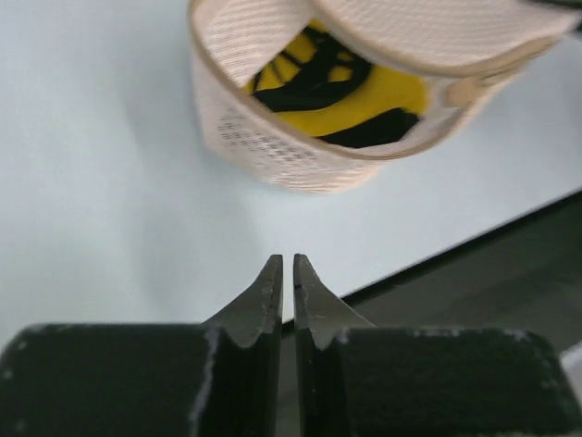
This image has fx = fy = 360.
Q: Please compute the straight-line distance between the spot at 175,116 and the spot at 234,210. I need it in cm.
A: approx. 7.9 cm
Q: Quick one: the spot at 175,116 nearer the lens than the spot at 263,15?
A: no
Q: Could you figure out which of the spot at 494,281 and the spot at 187,71 is farther away?
A: the spot at 494,281
